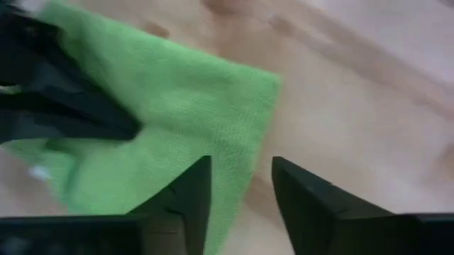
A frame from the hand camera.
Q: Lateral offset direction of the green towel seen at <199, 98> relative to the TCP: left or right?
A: Going by the photo, left.
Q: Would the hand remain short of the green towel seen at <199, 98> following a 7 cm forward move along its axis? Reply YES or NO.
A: NO
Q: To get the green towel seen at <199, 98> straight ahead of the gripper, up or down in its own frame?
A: Move the gripper up.
